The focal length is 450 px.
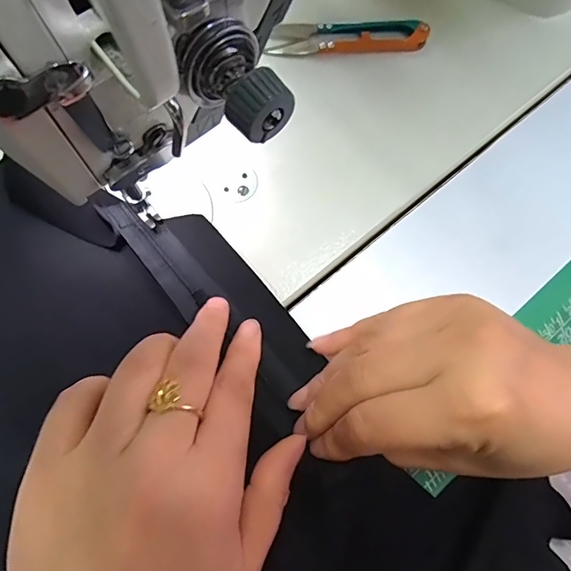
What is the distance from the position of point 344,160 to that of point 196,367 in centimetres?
15.8

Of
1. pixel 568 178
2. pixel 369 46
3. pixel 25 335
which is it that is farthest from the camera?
pixel 568 178

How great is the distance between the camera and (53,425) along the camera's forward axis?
167 mm

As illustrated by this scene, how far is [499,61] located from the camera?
289 mm

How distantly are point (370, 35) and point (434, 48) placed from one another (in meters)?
0.042

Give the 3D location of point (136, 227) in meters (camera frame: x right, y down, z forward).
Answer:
(-0.079, -0.031, 0.240)

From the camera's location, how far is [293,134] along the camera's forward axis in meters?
0.273

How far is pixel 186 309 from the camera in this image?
226 mm

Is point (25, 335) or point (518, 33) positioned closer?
point (25, 335)

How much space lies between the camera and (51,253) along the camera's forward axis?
0.802 ft

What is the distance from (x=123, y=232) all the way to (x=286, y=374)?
11.2 cm

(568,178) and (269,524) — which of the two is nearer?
(269,524)

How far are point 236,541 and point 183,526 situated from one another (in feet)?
0.083

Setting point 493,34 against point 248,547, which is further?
point 493,34

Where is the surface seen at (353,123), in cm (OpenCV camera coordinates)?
(4.2, -9.9, 27.5)

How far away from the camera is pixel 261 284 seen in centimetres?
23.3

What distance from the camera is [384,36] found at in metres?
0.279

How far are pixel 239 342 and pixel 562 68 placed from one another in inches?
10.43

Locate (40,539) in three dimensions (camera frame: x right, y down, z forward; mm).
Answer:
(-82, 85, 150)

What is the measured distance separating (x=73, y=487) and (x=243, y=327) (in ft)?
0.322

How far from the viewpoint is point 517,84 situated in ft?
0.944

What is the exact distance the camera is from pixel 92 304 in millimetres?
236

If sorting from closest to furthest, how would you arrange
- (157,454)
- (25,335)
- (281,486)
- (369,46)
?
(157,454) < (281,486) < (25,335) < (369,46)
